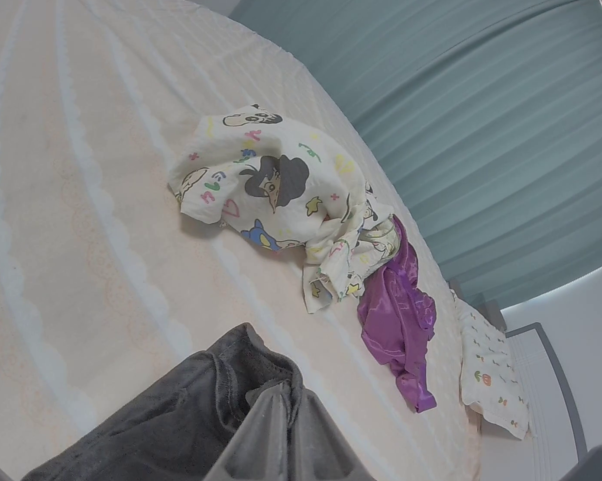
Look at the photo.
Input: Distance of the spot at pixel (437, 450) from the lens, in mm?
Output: about 305 millimeters
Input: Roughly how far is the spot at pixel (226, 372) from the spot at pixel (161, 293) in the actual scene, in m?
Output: about 0.072 meters
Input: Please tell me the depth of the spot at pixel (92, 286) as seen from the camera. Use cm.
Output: about 10.4 centimeters
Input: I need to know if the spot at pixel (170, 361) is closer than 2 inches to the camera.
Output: no
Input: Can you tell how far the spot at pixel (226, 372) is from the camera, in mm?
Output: about 123 millimeters
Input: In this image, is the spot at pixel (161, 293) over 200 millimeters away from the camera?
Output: no
